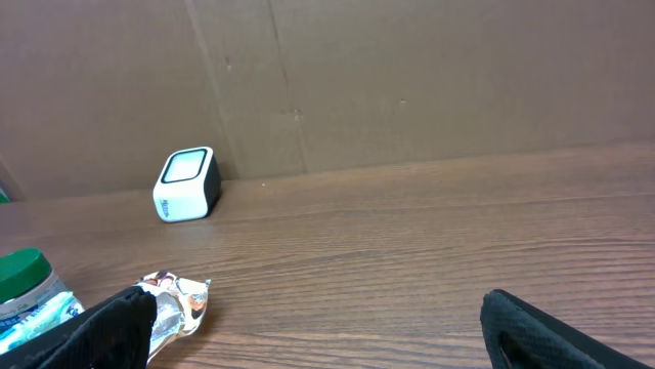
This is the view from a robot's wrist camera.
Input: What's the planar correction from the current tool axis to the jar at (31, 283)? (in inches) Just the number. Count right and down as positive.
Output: -12.2, 6.7
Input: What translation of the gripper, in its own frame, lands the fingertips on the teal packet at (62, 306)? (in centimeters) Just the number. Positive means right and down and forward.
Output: -26.6, 18.1, 17.7
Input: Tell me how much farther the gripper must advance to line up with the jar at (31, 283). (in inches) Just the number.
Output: 7.8
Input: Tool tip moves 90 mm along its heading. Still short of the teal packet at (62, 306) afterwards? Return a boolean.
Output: True
